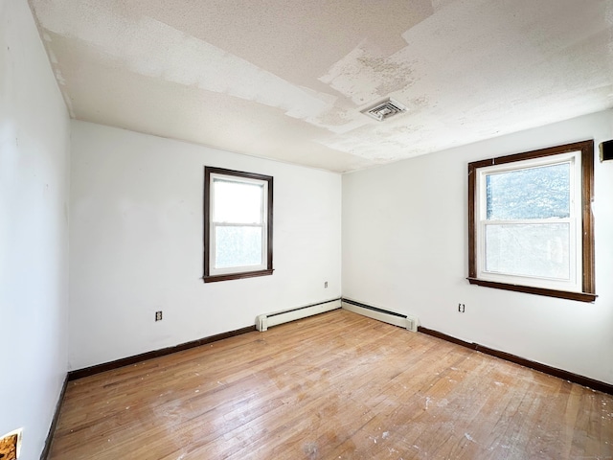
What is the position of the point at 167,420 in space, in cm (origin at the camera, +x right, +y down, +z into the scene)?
(-102, 140, 187)

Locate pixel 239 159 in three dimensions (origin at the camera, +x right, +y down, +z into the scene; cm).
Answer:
(-90, -96, 346)

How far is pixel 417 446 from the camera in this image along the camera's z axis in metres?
1.66

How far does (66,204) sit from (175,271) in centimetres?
117

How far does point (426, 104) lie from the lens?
2123mm

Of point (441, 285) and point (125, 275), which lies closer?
point (125, 275)

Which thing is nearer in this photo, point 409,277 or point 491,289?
point 491,289

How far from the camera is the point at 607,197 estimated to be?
87.6 inches

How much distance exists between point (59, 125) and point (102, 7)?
3.94ft

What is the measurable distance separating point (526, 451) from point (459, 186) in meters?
2.55

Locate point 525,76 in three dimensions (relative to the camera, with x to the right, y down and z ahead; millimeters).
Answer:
(1488, -1045, 1730)

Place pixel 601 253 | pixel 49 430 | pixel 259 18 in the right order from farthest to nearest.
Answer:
pixel 601 253 → pixel 49 430 → pixel 259 18

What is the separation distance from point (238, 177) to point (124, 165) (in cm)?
125

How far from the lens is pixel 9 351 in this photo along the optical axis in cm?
109

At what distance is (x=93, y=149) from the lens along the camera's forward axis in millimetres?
2484

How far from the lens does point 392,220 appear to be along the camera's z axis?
3.91 m

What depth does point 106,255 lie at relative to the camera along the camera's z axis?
2.54 meters

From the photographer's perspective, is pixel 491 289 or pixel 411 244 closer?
pixel 491 289

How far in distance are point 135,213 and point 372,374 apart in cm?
293

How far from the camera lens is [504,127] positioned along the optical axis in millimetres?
2625

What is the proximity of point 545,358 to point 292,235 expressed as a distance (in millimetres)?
3236

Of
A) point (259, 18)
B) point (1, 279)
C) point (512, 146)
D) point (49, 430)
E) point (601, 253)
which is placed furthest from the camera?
point (512, 146)

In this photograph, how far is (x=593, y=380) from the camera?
7.39 feet
